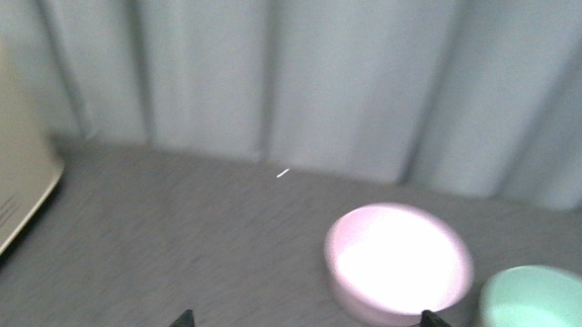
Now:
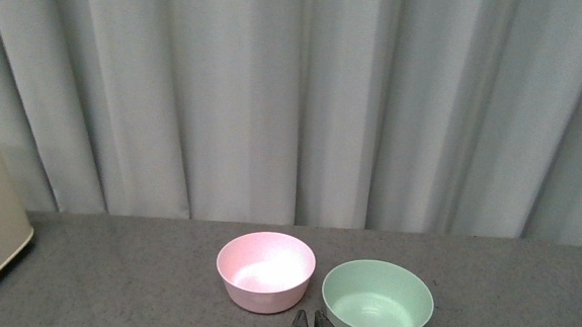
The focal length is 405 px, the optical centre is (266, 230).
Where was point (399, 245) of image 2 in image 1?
[544, 226]
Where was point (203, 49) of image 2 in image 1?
out of view
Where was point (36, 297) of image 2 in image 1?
[73, 272]
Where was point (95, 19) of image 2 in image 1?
out of view
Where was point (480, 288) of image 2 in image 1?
out of view
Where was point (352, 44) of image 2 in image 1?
out of view
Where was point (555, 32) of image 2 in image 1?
out of view
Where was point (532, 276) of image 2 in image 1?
out of view
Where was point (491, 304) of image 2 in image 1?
out of view
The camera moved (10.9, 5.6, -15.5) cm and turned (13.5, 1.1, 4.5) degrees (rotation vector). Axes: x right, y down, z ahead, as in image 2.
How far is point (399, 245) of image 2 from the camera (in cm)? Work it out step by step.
Match in image 1: (544, 226)
Lens distortion: small
With the camera's turn undone = (544, 226) rotated by (-13.5, -1.1, -4.5) degrees = (540, 300)
Disparity in x = 540 - 399 = 141 px
Pixels from centre = 540 - 266 = 274 px
Depth = (focal length · move right - pixels from centre · move ahead) / disparity = (405 · 10.9 - 274 · (-15.5)) / 141 = (4414.5 - (-4247)) / 141 = 8661.5 / 141 = 61.4 cm
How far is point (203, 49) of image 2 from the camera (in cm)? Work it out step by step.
Match in image 1: out of view, so can't triangulate
Depth ≈ 52.1 cm
